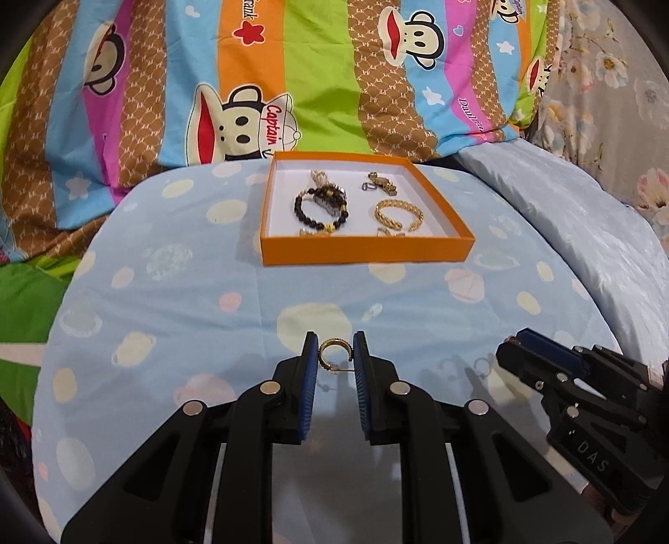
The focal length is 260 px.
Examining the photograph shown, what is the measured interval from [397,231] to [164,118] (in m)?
0.468

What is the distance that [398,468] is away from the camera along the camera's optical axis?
11.8cm

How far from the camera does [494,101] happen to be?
54.5 cm

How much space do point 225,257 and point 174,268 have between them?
0.053m

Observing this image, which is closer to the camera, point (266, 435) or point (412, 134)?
point (266, 435)

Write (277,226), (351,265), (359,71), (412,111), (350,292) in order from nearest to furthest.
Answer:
(350,292) → (351,265) → (277,226) → (359,71) → (412,111)

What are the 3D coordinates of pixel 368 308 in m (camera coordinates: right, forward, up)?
(0.027, 0.200, -0.028)

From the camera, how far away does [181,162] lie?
0.369 meters

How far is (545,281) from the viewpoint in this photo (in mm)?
246

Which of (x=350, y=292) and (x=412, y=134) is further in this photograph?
(x=412, y=134)

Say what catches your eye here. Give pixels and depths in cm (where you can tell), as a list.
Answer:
- small gold hoop earring [333, 354]
- blue spotted bedcover [167, 301]: 18.3 cm
- orange jewelry box [364, 249]: 22.0 cm

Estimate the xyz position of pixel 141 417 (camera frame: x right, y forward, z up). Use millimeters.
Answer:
(-130, 116, -98)

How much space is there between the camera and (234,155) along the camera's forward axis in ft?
1.283

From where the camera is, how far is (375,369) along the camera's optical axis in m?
0.091

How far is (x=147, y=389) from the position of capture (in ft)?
0.430

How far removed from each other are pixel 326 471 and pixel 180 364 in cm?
12.0

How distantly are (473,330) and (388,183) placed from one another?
0.225 m

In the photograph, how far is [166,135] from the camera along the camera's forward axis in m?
0.352
